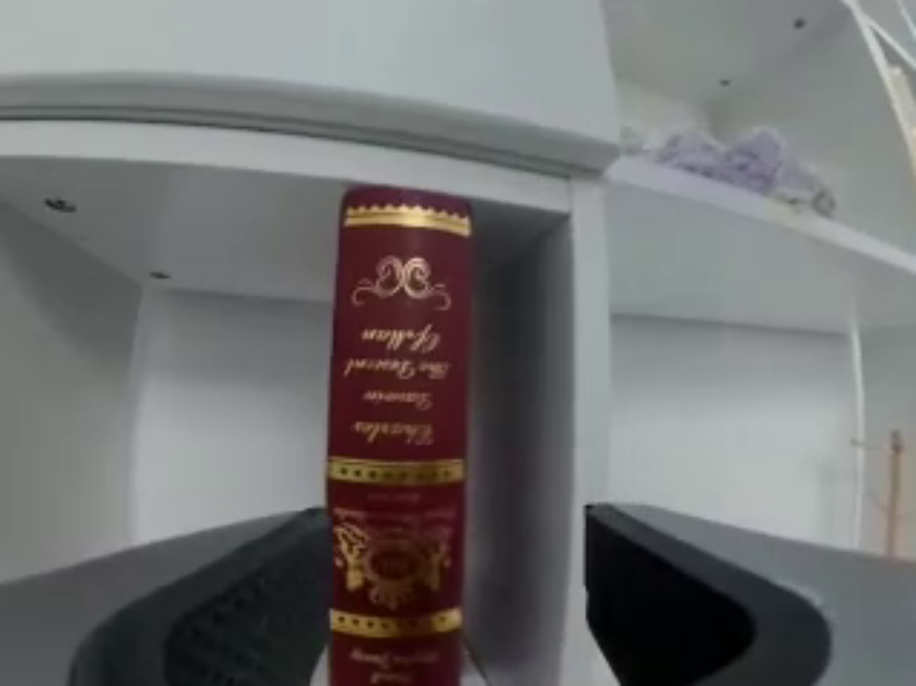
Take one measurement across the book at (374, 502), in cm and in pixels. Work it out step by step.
True size ≈ 4.2 cm
Endpoints: (325, 501), (463, 505)
Size in the image = sqrt((463 - 325)^2 + (505 - 501)^2) = 138 px
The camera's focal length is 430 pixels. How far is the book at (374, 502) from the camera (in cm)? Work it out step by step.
Distance from the camera = focal length * true size / size in the image = 430 * 4.2 / 138 = 13.1 cm
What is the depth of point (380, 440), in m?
0.12
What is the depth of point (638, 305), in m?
0.41
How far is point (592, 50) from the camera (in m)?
0.16
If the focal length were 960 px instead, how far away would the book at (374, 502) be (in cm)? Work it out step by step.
Distance from the camera = focal length * true size / size in the image = 960 * 4.2 / 138 = 29.2 cm
